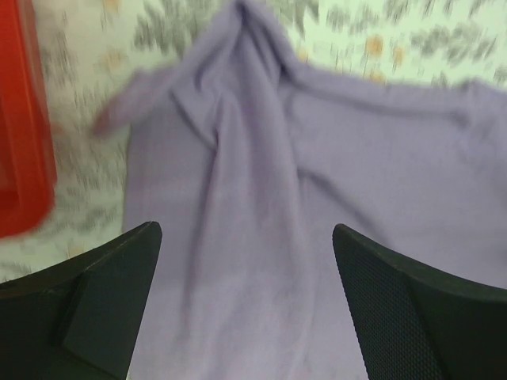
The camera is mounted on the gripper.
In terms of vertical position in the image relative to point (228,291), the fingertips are further up.
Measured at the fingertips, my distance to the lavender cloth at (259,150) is 5.1 in.
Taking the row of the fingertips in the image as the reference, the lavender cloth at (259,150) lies above it.
